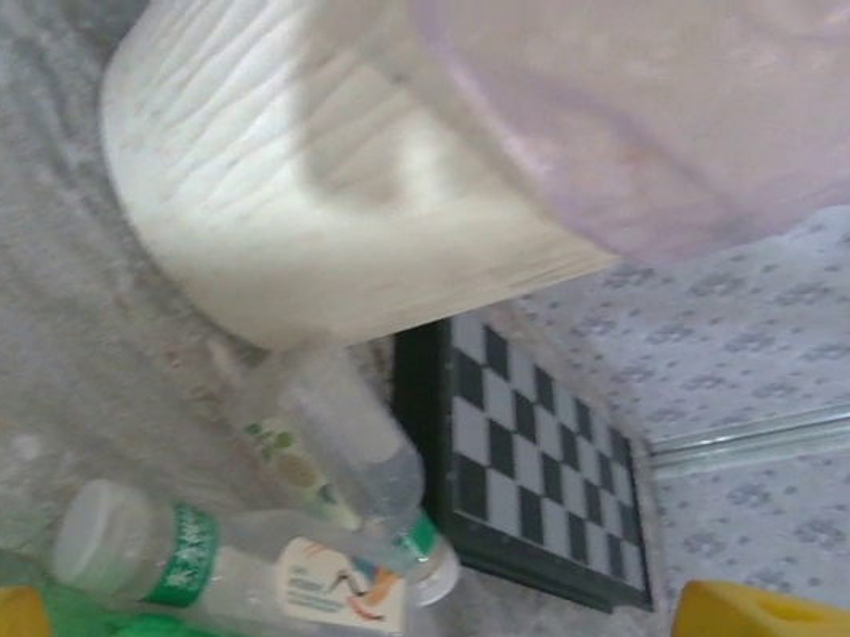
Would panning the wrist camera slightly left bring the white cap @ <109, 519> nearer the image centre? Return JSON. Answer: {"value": "yes"}
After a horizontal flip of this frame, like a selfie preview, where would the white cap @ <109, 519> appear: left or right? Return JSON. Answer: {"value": "right"}
